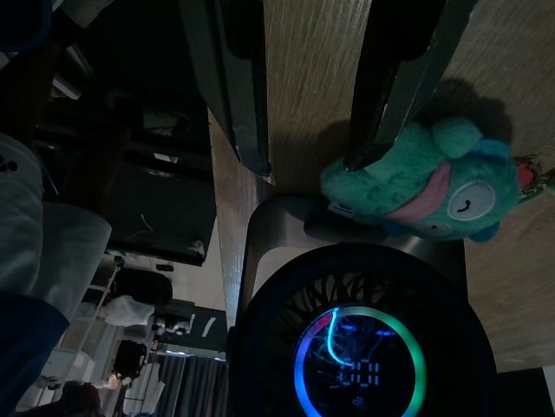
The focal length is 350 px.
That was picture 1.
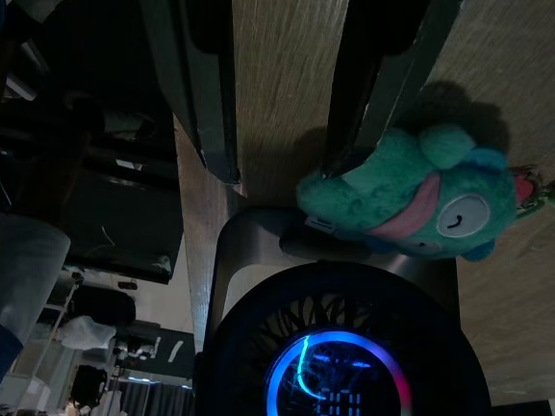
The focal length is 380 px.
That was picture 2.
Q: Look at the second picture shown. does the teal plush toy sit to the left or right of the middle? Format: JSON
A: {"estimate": "right"}
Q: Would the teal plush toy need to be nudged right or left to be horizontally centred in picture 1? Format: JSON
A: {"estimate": "left"}
